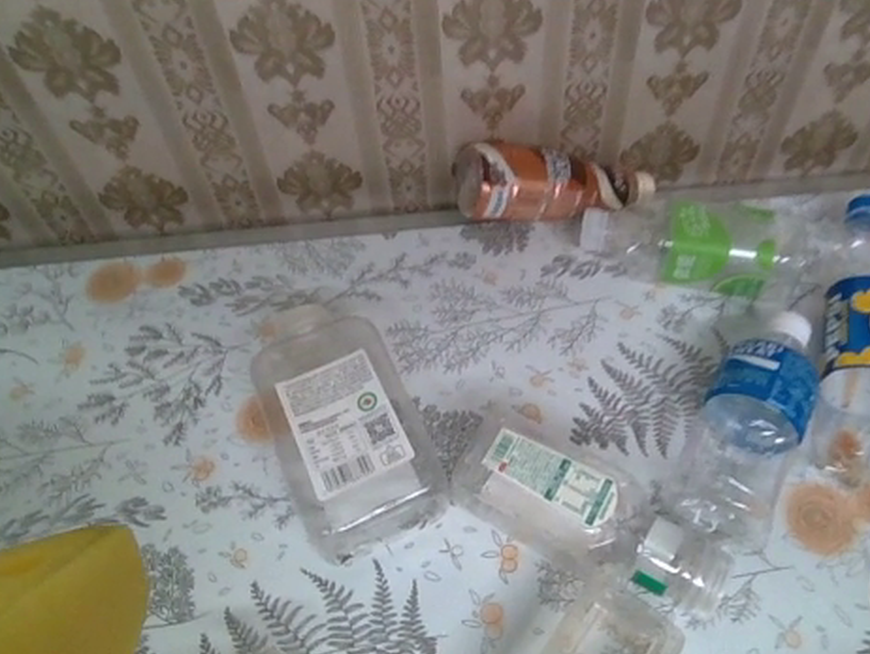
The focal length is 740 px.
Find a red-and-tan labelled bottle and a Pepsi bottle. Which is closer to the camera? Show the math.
Red-and-tan labelled bottle: at (518, 183), depth ≈ 54.8 cm
Pepsi bottle: at (867, 428), depth ≈ 43.6 cm
Compare the depths: 43.6 < 54.8
Answer: Pepsi bottle
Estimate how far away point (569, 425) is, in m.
0.497
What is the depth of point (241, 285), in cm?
56.5
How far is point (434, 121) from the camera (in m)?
0.561
